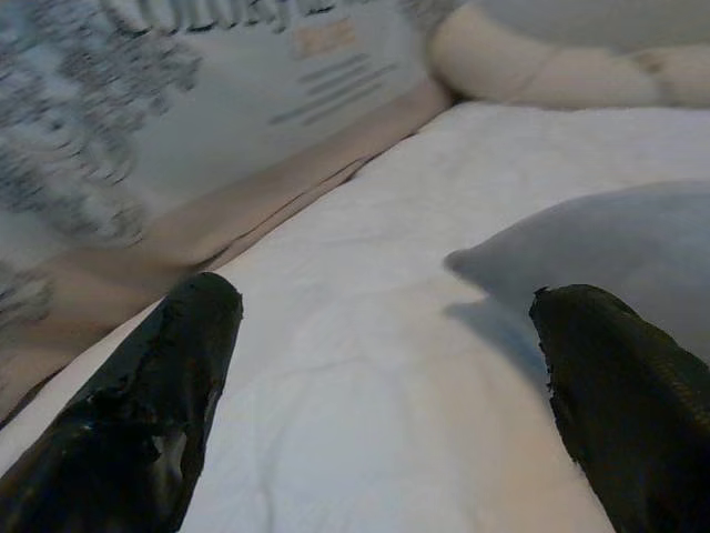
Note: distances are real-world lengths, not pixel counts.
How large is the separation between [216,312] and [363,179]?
0.65 metres

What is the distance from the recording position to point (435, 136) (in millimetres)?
873

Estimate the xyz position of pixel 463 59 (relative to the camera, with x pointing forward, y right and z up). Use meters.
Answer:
(0.995, 0.244, 0.453)

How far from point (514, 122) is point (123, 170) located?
0.72 metres

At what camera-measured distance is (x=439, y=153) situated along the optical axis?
793mm

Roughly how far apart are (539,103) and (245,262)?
2.499ft

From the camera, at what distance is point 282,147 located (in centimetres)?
66.4

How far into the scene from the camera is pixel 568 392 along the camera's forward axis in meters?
0.09

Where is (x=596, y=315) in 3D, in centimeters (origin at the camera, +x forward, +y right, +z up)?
(8.0, 4.4, -0.9)

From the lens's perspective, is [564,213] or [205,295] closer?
[205,295]

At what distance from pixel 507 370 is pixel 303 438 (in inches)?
6.54

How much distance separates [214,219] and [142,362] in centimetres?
53.0

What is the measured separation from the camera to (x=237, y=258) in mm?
558

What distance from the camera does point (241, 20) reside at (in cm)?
58.5

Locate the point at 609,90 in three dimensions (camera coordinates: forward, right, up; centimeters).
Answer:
(92.0, 52.8, 35.6)

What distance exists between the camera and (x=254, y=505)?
0.942ft

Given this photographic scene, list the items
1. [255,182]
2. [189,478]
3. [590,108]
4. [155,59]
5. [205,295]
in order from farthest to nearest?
[590,108] → [255,182] → [155,59] → [205,295] → [189,478]

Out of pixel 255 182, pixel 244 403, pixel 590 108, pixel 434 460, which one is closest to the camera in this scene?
pixel 434 460

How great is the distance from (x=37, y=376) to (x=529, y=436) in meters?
0.42

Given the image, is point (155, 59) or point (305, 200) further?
point (305, 200)

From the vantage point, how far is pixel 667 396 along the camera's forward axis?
0.06m

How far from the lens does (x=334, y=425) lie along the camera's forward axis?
1.077 ft

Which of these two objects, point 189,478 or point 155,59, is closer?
point 189,478
